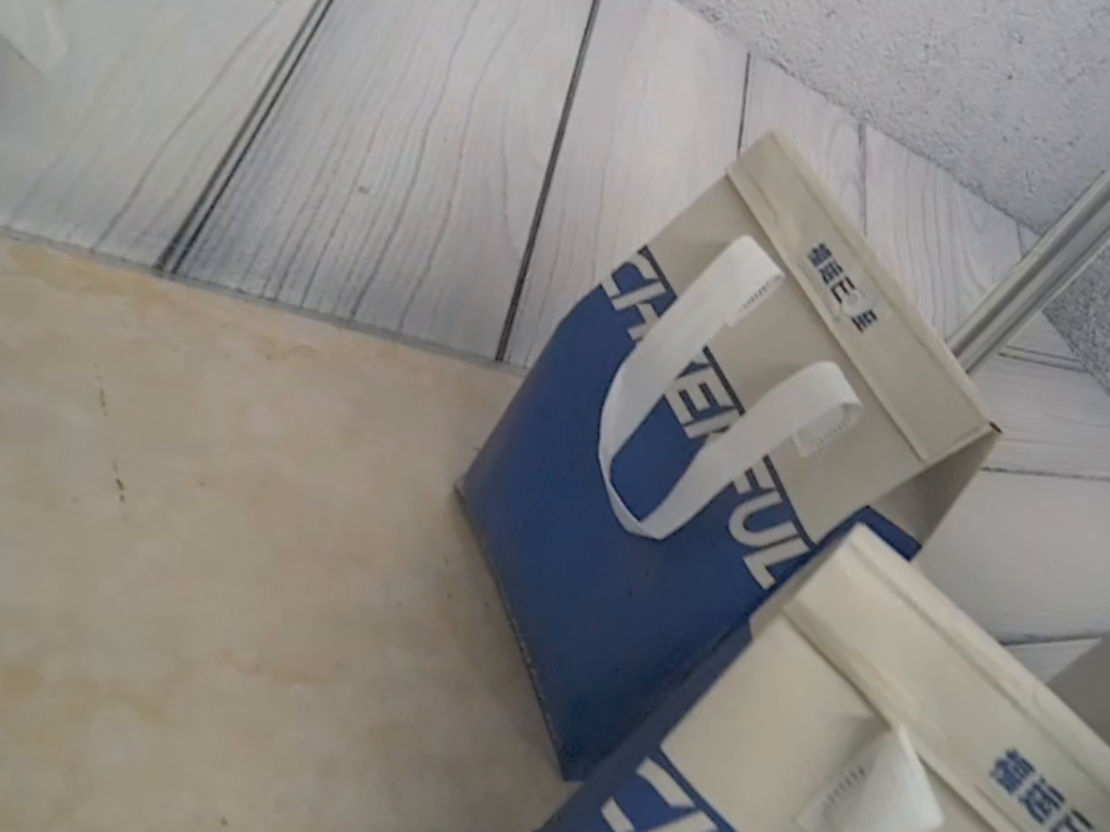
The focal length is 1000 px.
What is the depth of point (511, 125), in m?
0.59
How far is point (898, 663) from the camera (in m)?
0.26
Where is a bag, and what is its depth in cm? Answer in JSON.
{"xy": [750, 386], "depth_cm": 43.7}
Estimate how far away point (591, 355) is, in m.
0.48
